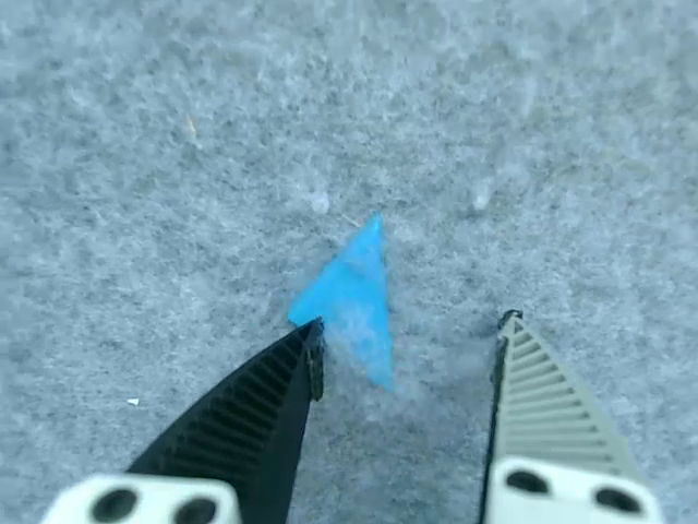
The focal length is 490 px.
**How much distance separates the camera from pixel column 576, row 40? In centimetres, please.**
9.9

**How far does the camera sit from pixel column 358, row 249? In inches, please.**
4.7

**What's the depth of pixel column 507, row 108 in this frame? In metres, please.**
0.105

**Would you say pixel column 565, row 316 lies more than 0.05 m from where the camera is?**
yes

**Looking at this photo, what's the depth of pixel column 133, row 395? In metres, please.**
0.139

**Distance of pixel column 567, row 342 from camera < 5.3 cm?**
no

